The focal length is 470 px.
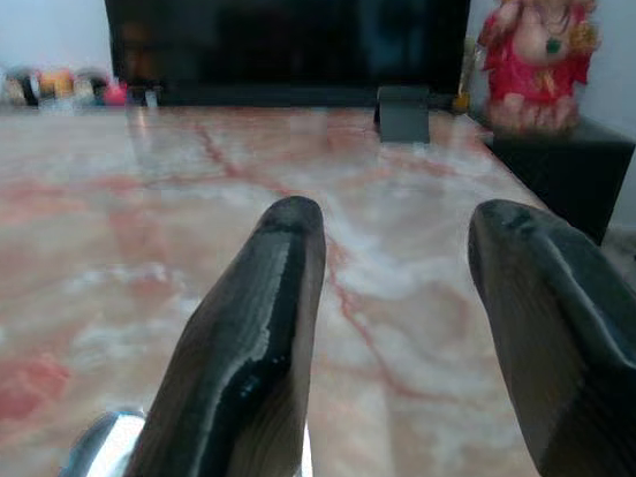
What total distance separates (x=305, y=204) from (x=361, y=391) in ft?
0.511

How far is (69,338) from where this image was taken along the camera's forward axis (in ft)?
0.844

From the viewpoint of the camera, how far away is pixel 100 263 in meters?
0.328

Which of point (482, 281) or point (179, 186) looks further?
point (179, 186)

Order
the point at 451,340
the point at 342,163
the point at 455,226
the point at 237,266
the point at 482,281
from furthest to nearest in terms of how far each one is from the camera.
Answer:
the point at 342,163
the point at 455,226
the point at 451,340
the point at 482,281
the point at 237,266

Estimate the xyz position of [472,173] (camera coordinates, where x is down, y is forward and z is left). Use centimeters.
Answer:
(-7.0, 49.7, -16.6)

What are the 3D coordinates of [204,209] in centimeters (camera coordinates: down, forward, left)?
(-2.6, 40.9, 9.9)

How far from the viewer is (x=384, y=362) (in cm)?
24.0

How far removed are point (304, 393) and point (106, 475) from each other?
138mm

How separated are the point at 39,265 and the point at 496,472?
1.010 ft

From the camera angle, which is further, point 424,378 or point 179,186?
point 179,186

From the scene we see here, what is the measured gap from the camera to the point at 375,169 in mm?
502

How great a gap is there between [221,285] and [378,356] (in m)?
0.190

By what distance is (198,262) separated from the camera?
32.8 cm

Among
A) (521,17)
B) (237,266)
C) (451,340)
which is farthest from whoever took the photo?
(521,17)

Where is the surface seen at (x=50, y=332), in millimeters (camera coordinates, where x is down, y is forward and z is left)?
(52, 261, 149)

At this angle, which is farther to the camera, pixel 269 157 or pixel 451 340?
pixel 269 157

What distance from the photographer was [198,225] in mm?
380

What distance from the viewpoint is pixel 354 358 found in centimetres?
24.2

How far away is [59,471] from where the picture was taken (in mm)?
185

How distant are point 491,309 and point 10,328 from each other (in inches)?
10.77

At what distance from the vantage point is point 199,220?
0.387 meters

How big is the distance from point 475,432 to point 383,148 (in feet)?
1.393
